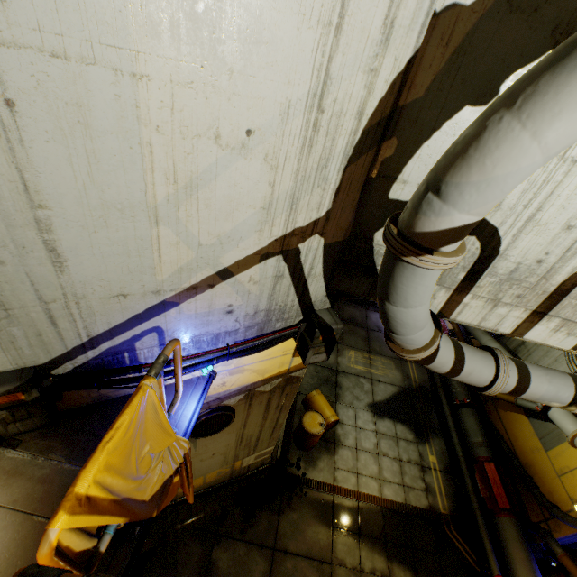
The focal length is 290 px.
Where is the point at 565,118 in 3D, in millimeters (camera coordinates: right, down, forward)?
(1471, -902, 1531)

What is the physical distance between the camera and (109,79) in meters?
1.70

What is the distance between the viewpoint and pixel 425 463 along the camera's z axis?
975cm

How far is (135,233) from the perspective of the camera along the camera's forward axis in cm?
234

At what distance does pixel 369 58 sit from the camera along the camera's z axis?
7.39 feet

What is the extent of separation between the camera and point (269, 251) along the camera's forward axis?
3.08 m

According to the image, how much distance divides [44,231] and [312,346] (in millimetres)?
3109

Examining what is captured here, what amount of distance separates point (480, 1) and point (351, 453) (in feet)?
34.7

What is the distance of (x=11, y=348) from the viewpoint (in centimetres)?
251

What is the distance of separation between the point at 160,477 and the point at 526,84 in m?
4.22

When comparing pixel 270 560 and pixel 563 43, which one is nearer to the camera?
pixel 563 43

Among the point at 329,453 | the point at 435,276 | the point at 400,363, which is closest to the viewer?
the point at 435,276

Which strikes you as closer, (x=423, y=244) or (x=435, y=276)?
(x=423, y=244)

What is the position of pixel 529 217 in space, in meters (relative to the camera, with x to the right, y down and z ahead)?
(2.53, -0.74, 3.02)

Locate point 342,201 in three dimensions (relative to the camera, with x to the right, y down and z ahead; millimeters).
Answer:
(571, -926, 3070)

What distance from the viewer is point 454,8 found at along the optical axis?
7.26ft

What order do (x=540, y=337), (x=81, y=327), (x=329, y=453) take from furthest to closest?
1. (x=329, y=453)
2. (x=540, y=337)
3. (x=81, y=327)

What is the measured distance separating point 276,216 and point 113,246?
1.44 metres

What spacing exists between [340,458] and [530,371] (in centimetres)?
724

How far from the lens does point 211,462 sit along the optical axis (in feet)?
20.1

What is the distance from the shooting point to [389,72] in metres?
2.40

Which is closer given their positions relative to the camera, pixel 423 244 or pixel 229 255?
pixel 423 244

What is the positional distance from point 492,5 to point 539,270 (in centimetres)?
263
